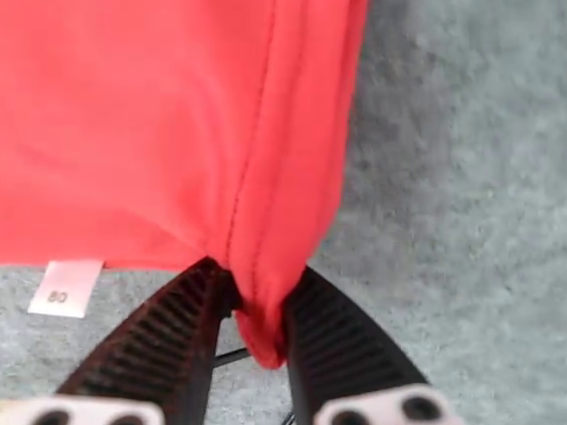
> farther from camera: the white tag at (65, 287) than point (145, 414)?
yes
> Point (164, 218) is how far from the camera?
151 millimetres
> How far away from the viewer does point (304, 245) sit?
124 millimetres
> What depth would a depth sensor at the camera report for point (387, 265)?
177 millimetres
